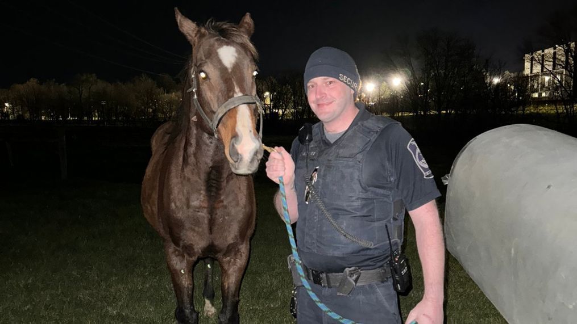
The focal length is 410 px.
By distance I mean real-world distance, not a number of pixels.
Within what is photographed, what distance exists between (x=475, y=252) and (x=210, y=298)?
310 centimetres

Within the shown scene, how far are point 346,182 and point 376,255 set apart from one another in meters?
0.42

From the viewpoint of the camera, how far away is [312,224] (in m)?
2.32

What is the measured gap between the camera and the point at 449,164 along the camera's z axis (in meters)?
18.1

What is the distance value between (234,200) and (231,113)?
1.16 meters

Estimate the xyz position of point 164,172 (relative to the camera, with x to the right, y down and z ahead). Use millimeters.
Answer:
(-1207, 100, 3973)

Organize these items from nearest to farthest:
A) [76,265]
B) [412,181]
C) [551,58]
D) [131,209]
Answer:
1. [412,181]
2. [76,265]
3. [131,209]
4. [551,58]

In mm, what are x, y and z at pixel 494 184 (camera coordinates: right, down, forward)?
(1832, 202, 3623)

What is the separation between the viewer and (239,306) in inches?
206

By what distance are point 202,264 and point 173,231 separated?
347cm

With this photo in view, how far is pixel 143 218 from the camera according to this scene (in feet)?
30.7

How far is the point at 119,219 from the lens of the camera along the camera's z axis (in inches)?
367

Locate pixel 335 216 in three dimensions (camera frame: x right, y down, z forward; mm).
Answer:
(254, 297, 2223)

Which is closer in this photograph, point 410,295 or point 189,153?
point 189,153

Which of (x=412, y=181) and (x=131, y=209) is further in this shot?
(x=131, y=209)

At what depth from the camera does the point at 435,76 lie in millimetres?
38438

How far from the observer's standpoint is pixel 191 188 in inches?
138

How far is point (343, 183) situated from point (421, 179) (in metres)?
0.40

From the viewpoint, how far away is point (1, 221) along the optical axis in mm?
8883

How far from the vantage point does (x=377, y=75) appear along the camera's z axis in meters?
43.2

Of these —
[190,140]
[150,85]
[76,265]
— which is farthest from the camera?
[150,85]

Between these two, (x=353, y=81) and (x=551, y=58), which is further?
(x=551, y=58)

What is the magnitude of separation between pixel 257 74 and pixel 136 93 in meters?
82.0
